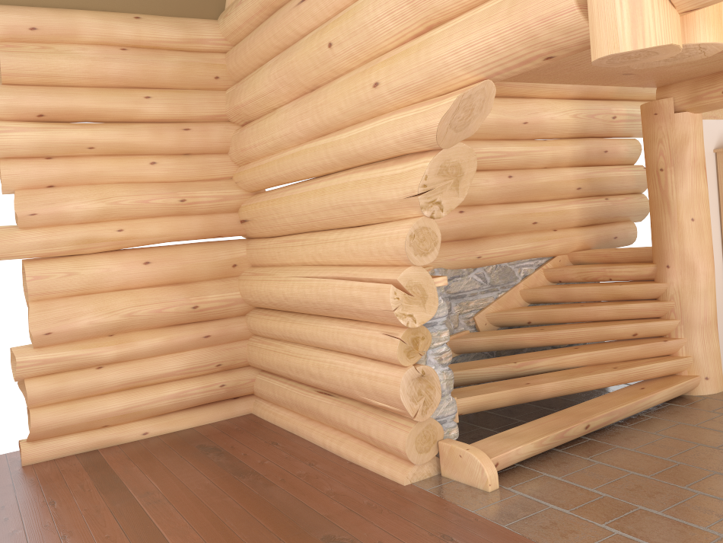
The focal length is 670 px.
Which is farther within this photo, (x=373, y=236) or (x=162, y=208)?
(x=162, y=208)

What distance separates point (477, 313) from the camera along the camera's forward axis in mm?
7070

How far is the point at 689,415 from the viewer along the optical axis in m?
5.99

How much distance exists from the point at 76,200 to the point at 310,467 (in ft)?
11.5

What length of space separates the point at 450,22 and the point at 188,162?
399cm

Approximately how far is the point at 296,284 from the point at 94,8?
11.5 ft

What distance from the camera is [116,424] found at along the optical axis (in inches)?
276

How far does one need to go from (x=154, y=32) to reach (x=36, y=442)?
4292 millimetres

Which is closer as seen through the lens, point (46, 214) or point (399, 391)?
point (399, 391)

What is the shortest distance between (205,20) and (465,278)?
3.98 meters

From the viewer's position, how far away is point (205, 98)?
7.31m

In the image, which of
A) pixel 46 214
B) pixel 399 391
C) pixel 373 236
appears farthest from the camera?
pixel 46 214

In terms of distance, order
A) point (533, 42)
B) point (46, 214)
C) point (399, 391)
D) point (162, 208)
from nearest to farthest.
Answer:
point (533, 42) → point (399, 391) → point (46, 214) → point (162, 208)

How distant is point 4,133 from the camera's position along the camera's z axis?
633 centimetres

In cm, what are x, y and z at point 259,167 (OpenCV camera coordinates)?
(-104, -106, 692)

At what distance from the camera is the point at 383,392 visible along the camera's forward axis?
5.13m

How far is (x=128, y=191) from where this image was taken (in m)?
6.95

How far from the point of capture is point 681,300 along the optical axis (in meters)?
6.60

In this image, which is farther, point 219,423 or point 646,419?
point 219,423

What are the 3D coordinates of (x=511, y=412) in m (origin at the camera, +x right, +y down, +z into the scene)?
(1.48, 1.39, 6.66)

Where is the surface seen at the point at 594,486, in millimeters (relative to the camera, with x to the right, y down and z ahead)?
(1616, 1491, 4686)

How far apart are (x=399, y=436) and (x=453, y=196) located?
184 centimetres

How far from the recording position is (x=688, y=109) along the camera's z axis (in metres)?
6.40
